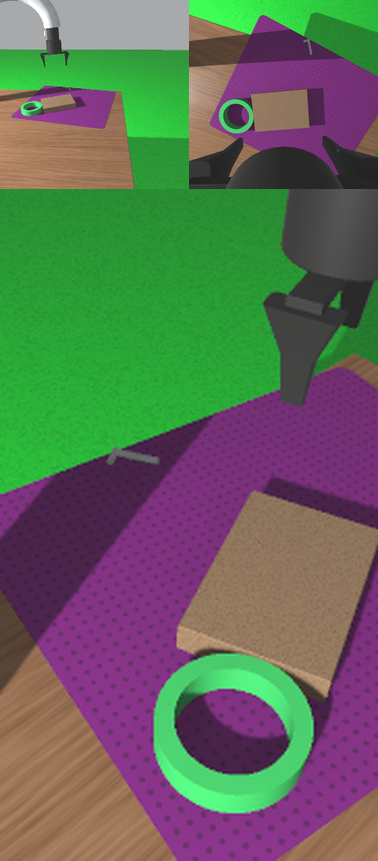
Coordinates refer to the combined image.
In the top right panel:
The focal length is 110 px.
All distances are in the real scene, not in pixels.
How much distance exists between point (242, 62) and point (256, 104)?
0.130 metres

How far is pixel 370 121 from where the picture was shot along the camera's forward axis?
0.342 meters

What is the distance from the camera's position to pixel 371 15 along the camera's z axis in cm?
113.6

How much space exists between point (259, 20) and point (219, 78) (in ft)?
0.671

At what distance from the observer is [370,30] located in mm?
1149

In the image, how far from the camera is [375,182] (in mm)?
66

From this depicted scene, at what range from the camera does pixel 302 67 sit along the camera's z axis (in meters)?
0.325

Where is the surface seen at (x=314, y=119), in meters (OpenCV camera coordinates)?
(0.094, 0.078, 0.340)

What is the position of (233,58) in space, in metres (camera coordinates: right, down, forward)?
(-0.151, -0.106, 0.323)

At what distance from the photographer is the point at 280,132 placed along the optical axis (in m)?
0.343

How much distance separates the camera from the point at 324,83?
0.330 metres

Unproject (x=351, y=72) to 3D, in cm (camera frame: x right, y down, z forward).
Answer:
(19.7, -6.4, 32.8)

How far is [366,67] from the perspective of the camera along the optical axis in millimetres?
1184

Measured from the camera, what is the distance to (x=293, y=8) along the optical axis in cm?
112.4

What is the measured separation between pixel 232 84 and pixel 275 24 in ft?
0.710

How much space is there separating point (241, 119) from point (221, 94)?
99 millimetres
